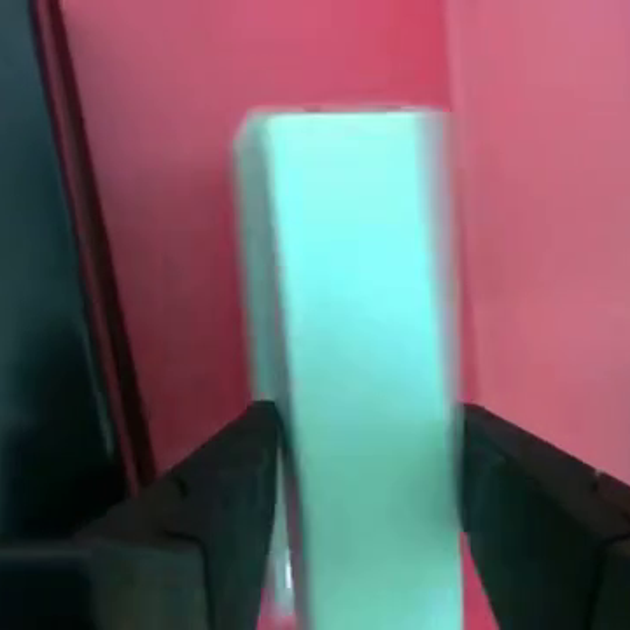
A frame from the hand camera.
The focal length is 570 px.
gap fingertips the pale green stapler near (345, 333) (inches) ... 1
